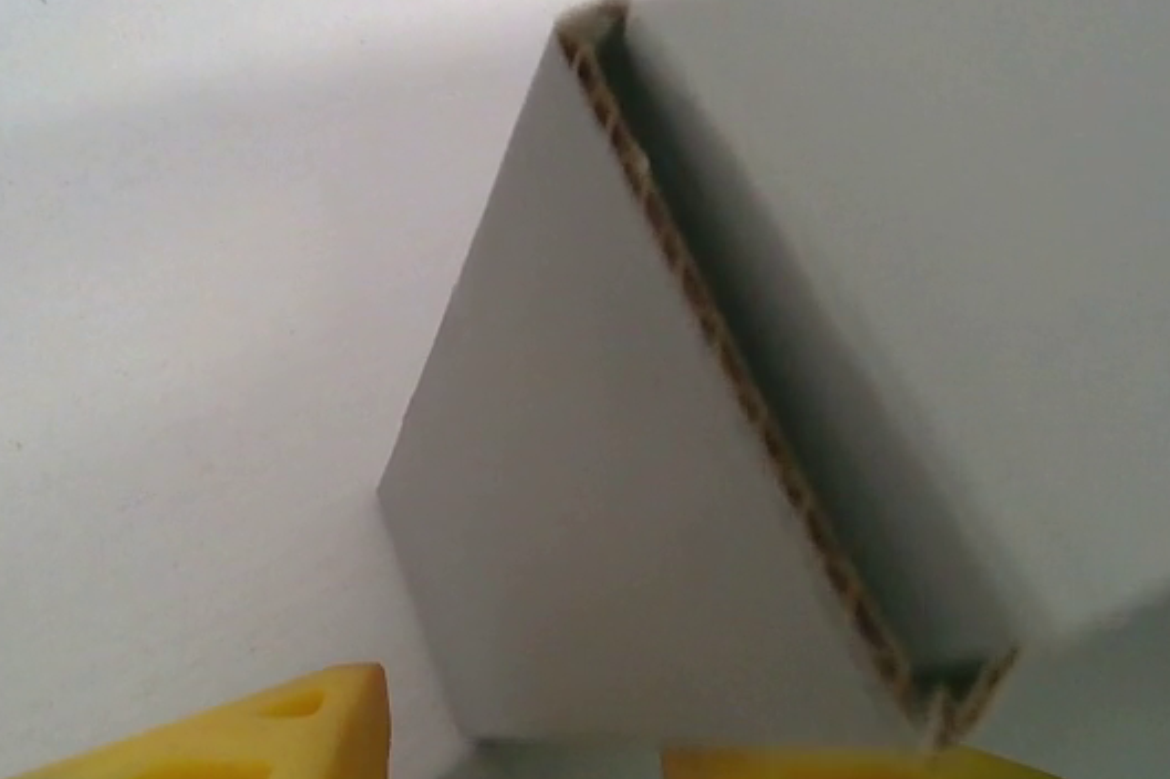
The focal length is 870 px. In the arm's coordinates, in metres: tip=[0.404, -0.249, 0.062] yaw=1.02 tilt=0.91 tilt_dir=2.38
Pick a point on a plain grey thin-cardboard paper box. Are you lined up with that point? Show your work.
Plain grey thin-cardboard paper box: at (826, 530)
Going straight down, the gripper lands at: (501, 711)
Offset right in the picture ≈ 0.006 m
Offset up in the picture ≈ 0.006 m
Picture right, in the arm's axes = (cos(yaw), sin(yaw)) = (cos(1.02), sin(1.02)) = (0.523, 0.852)
Picture up, in the arm's axes = (-sin(yaw), cos(yaw)) = (-0.852, 0.523)
Move = offset right · picture right + offset up · picture up = 0.006 · (0.523, 0.852) + 0.006 · (-0.852, 0.523) = (-0.002, 0.008) m
New position = tip + move = (0.404, -0.249) + (-0.002, 0.008) = (0.402, -0.241) m
Length of the move = √((-0.002)² + 0.008²) = 0.008 m
Lined up (within 0.02 m)? 0.008 < 0.02, so yes
